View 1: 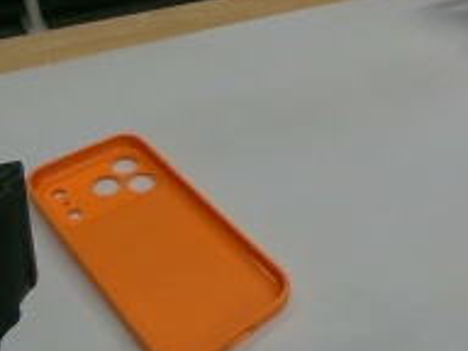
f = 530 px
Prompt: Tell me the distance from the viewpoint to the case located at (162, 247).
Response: 28.1 cm

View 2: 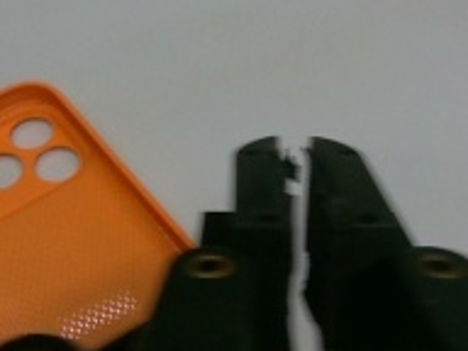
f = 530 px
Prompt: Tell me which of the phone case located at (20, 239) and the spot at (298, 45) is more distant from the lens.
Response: The spot at (298, 45)

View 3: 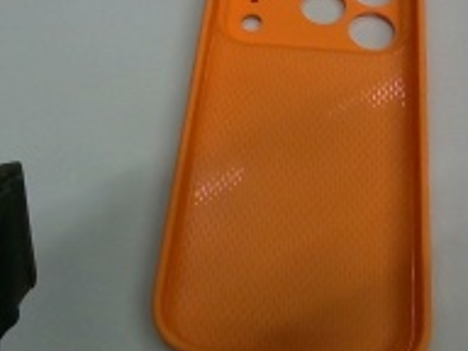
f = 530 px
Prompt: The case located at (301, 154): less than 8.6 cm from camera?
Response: No

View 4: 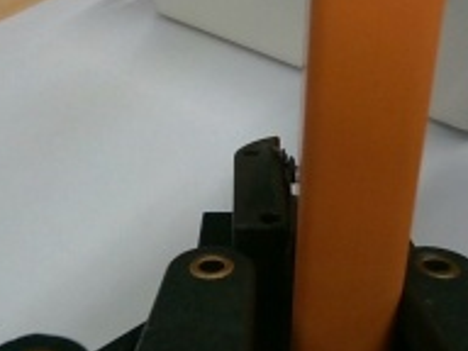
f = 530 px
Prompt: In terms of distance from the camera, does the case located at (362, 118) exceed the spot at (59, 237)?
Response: No

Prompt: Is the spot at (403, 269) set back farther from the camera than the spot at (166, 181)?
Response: No

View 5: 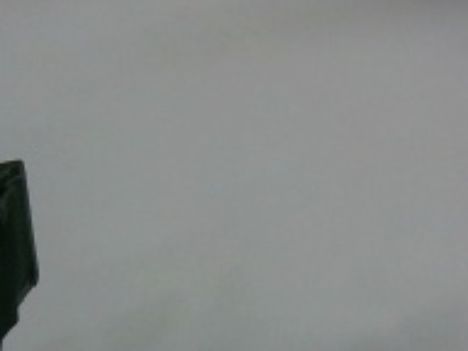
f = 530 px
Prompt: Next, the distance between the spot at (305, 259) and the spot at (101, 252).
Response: 7.9 cm

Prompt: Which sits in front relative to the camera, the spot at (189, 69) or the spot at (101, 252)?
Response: The spot at (101, 252)

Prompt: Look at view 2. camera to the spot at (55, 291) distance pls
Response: 17.0 cm

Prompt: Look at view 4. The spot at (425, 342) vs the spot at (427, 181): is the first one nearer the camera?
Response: Yes

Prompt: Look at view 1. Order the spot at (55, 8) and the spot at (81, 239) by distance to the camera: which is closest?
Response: The spot at (81, 239)

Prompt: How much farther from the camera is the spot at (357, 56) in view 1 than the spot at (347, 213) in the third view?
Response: 28.3 cm

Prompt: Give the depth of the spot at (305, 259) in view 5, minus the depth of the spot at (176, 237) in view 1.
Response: -8.3 cm

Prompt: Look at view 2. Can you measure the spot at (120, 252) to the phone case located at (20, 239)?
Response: 3.4 cm

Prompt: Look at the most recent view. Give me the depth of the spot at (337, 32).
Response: 33.1 cm

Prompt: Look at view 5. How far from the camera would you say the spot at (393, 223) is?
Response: 21.6 cm

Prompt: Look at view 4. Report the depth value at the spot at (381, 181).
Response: 6.2 cm

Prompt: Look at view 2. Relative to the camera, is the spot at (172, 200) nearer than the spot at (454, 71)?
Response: Yes

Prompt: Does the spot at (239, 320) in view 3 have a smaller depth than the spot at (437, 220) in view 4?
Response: Yes

